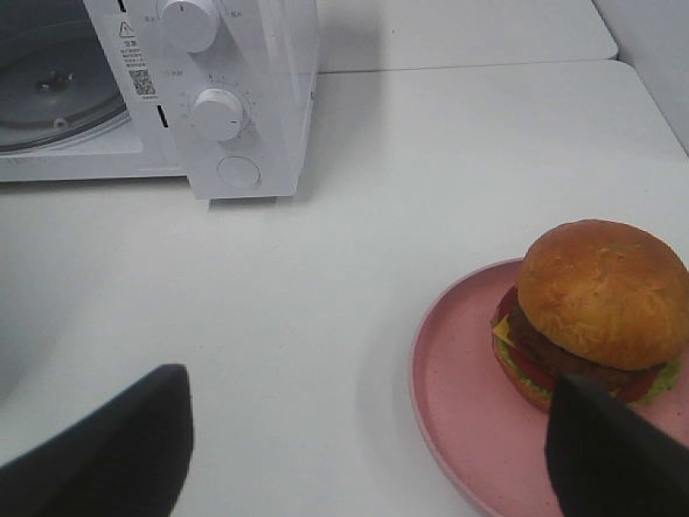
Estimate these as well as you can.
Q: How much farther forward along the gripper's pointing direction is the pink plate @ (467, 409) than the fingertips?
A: Approx. 0.207m.
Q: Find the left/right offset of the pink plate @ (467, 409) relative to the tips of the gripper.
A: Right 0.063m.
